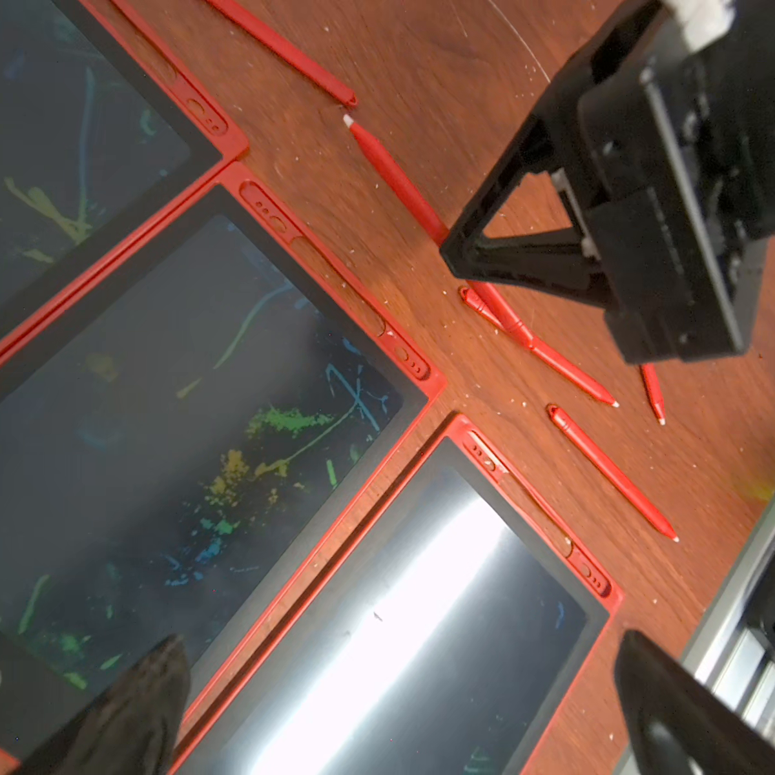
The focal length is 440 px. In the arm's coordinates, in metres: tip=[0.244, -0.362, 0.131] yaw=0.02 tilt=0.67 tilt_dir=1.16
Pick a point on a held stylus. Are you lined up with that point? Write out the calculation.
Held stylus: at (393, 174)
Going straight down, the gripper lands at: (331, 547)
Gap right in the picture ~ 0.029 m
Gap up in the picture ~ 0.176 m
Picture right, in the arm's axes = (cos(yaw), sin(yaw)) = (cos(0.02), sin(0.02)) = (1.000, 0.020)
Picture up, in the arm's axes = (-sin(yaw), cos(yaw)) = (-0.020, 1.000)
Move = gap right * picture right + gap up * picture up = 0.029 * (1.000, 0.020) + 0.176 * (-0.020, 1.000) = (0.025, 0.177) m
Target = tip + move = (0.244, -0.362) + (0.025, 0.177) = (0.269, -0.185) m
Length of the move = sqrt(0.025**2 + 0.177**2) = 0.179 m
Lined up (within 0.02 m)? 0.179 >= 0.02, so no
